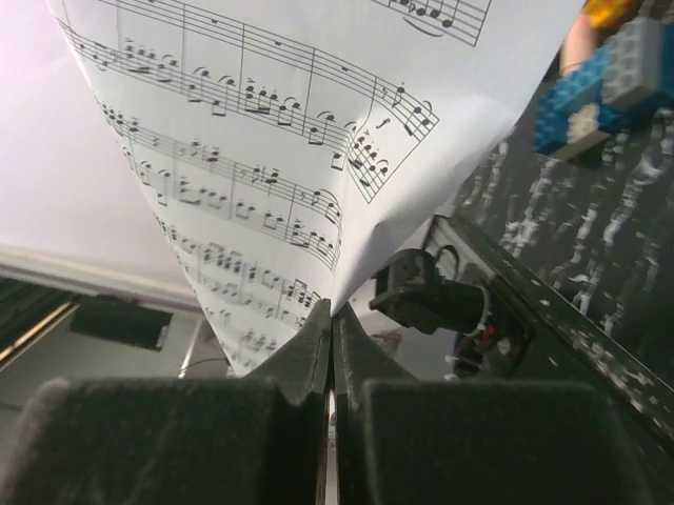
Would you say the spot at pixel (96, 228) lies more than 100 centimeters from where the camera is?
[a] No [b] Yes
a

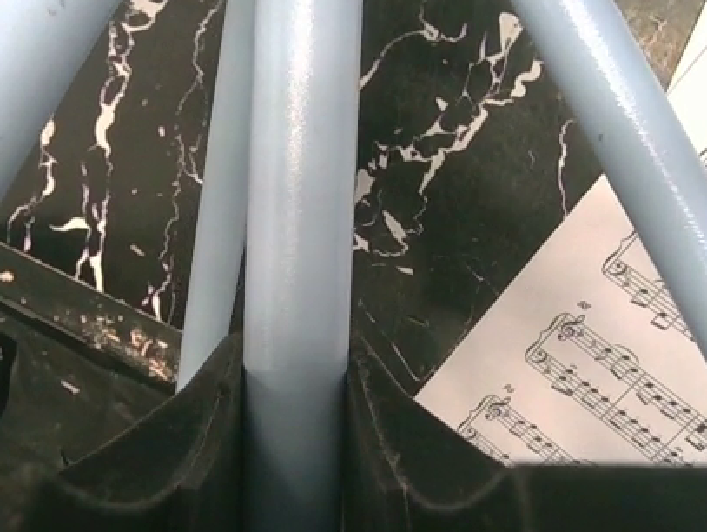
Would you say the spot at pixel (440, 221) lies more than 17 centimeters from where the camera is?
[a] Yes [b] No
a

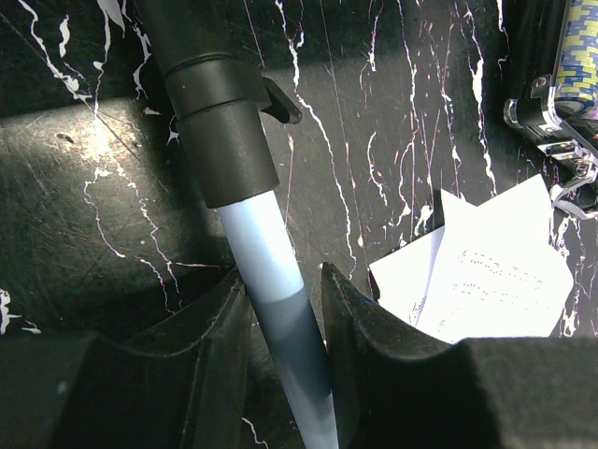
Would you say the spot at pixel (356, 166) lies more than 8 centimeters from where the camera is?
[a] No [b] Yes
b

